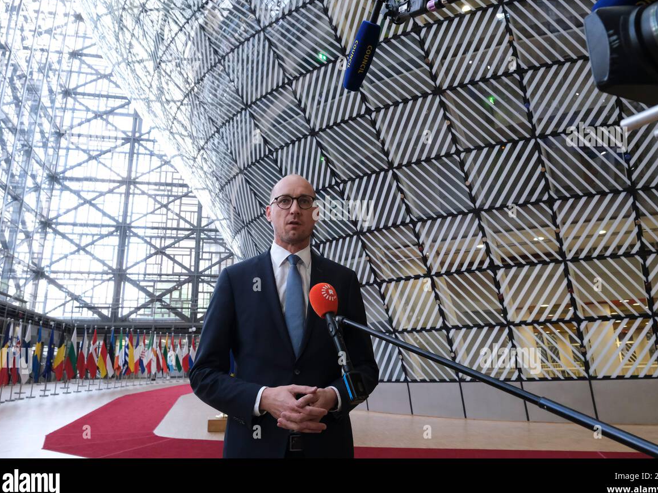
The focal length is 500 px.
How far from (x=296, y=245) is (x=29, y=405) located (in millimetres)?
18808

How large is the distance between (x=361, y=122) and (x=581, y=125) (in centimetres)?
600

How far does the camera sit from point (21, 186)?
33.1m

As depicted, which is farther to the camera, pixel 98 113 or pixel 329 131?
pixel 98 113

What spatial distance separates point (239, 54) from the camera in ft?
52.1

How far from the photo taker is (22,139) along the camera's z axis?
106 feet

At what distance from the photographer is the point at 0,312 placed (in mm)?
25670

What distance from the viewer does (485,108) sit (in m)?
13.4

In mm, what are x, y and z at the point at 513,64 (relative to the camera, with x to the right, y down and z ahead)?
(4717, -4657, 12493)

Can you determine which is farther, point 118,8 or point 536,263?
point 118,8

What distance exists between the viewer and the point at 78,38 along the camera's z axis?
1906 inches

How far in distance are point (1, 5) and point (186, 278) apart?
25537mm

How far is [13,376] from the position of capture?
2166 cm

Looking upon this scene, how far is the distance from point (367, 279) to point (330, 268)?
13.9m

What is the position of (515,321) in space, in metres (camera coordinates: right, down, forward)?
(5.23, 2.11, 13.80)

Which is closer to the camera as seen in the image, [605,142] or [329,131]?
[605,142]

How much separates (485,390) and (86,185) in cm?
4258

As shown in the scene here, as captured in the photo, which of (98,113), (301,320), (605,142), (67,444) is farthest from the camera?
(98,113)

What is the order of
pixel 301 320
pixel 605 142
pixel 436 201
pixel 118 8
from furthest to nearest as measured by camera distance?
1. pixel 118 8
2. pixel 436 201
3. pixel 605 142
4. pixel 301 320

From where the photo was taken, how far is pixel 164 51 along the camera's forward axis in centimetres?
1862

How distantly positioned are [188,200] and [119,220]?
6.37m

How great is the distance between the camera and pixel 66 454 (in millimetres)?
8116

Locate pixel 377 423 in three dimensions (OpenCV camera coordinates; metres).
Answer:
(1.33, 4.81, 13.57)
